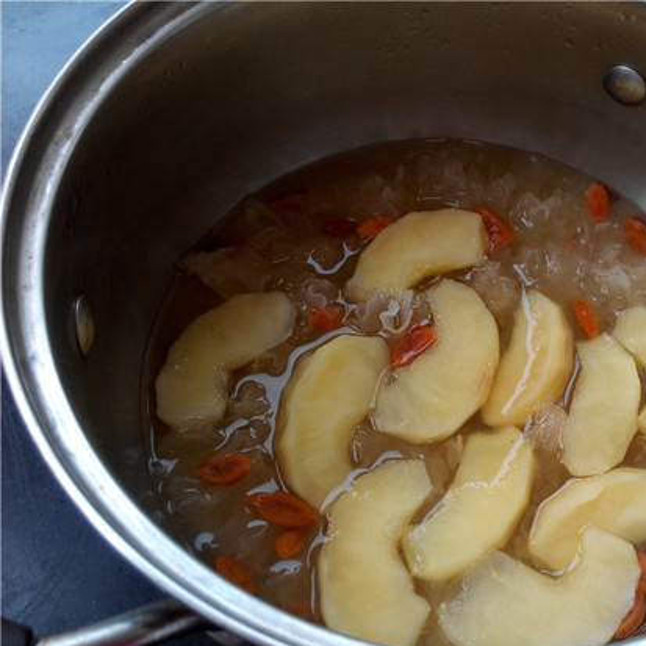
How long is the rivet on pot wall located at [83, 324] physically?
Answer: 1.8 cm
